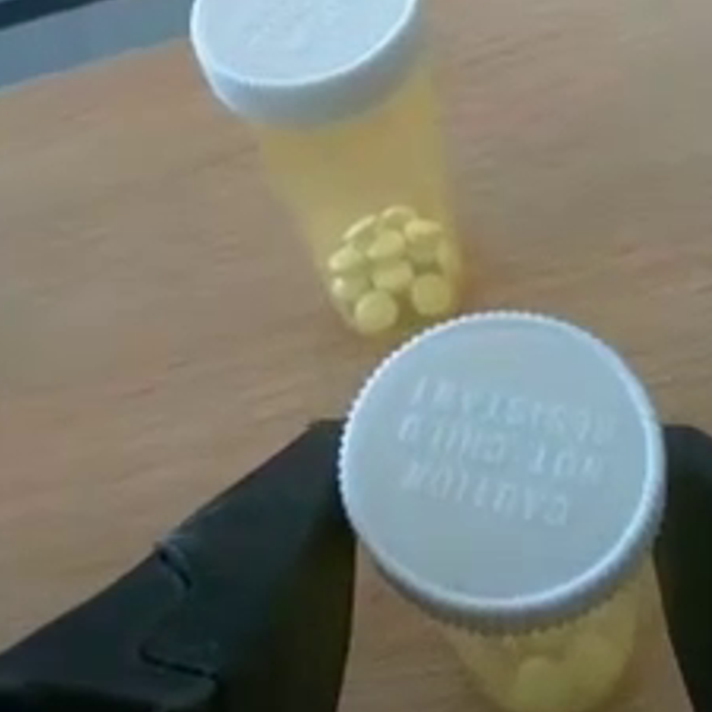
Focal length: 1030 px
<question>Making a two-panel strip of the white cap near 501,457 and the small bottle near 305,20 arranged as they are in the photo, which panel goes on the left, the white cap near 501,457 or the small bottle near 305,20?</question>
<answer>the small bottle</answer>
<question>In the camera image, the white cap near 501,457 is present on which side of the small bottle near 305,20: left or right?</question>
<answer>right</answer>
